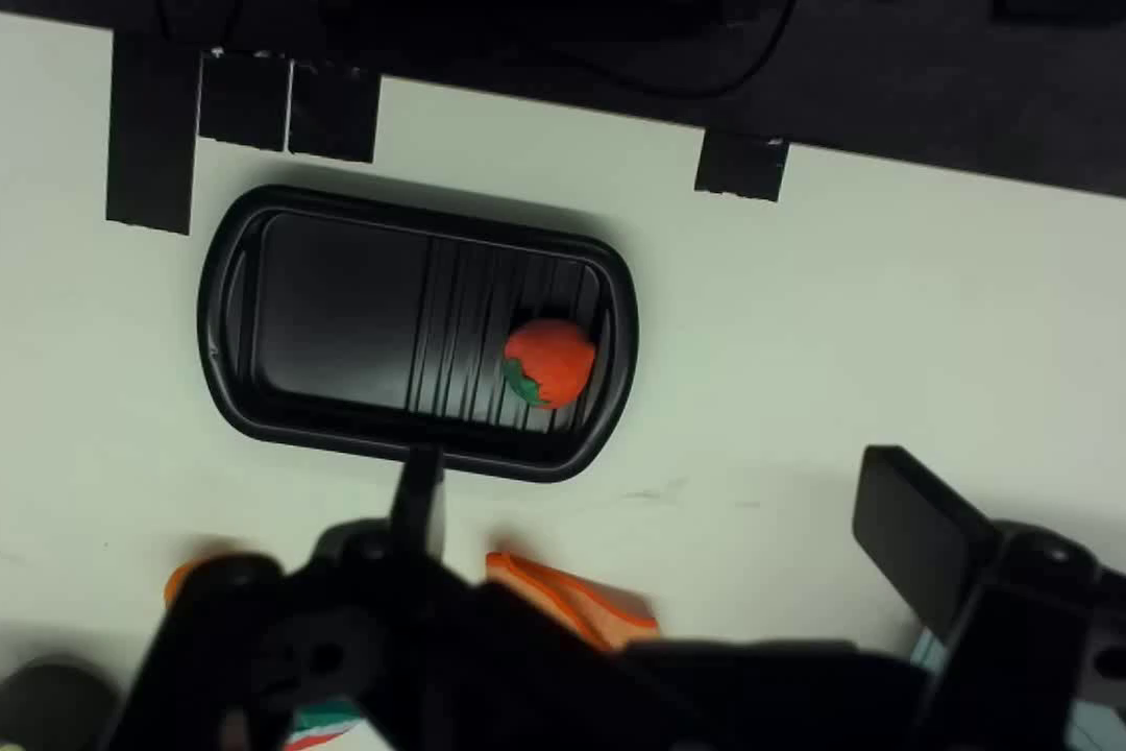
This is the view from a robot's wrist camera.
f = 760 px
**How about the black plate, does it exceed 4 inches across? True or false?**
true

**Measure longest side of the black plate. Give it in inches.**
10.1

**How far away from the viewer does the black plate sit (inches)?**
18.6

